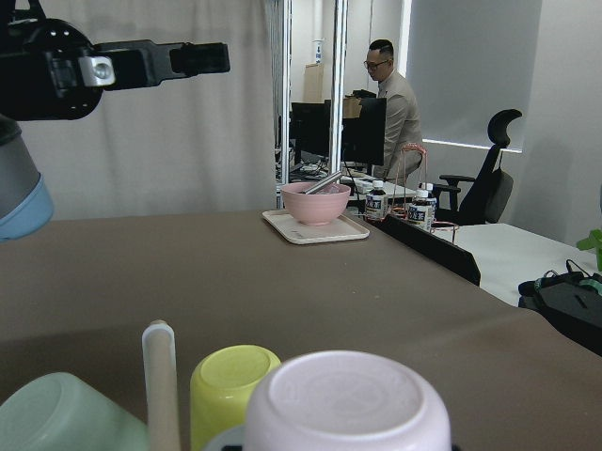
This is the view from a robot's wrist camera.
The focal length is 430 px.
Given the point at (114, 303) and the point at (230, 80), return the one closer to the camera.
The point at (114, 303) sits closer.
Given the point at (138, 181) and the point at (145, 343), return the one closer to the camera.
The point at (145, 343) sits closer.
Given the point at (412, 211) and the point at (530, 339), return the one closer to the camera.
The point at (530, 339) sits closer.
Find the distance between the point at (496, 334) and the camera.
Roughly 631 millimeters from the viewpoint.
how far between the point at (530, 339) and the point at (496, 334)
Estimated: 46 millimeters.
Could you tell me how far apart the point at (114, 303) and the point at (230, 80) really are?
The distance is about 1321 millimeters.
